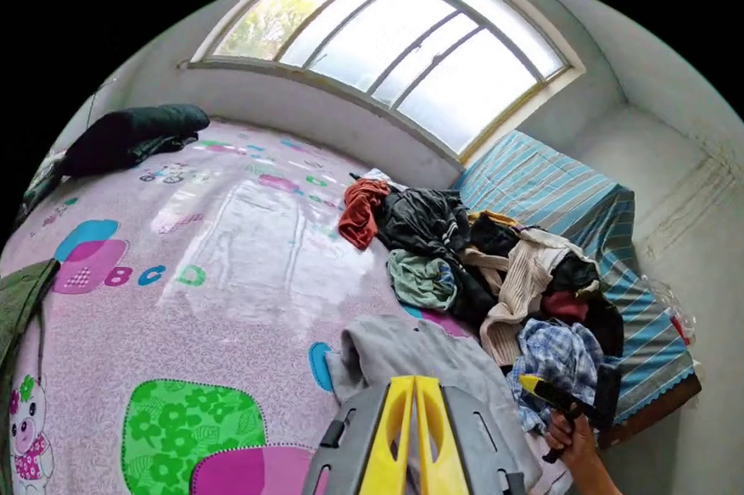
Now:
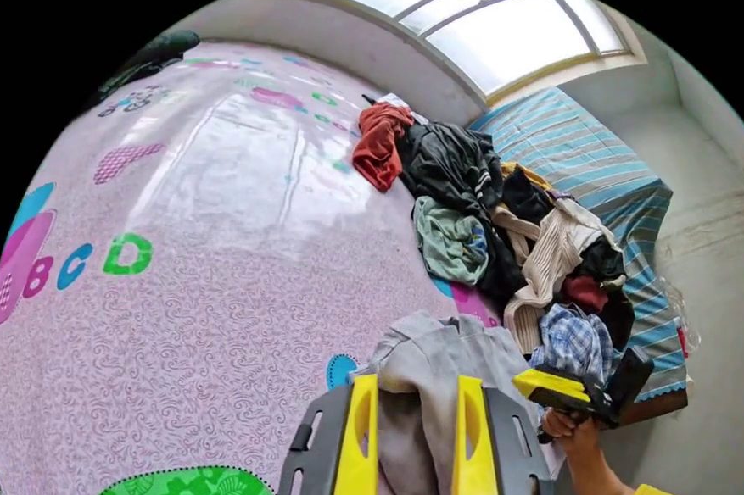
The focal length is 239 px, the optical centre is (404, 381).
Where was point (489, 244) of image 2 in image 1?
[456, 277]
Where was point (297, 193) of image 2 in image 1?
[299, 253]
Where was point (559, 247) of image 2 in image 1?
[529, 271]
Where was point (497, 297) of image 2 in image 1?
[470, 320]
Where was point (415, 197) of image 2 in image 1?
[389, 251]
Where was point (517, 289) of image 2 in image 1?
[488, 310]
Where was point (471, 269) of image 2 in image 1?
[442, 299]
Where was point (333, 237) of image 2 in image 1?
[322, 279]
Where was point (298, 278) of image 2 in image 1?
[295, 300]
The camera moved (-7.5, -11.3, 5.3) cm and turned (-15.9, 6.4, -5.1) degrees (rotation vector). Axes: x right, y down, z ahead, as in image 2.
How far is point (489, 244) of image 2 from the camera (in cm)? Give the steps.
Match in image 1: (456, 277)
Lens distortion: too large to triangulate
Depth ≈ 43.0 cm
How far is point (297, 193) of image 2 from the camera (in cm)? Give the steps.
Match in image 1: (299, 253)
Lens distortion: too large to triangulate
Depth ≈ 21.0 cm
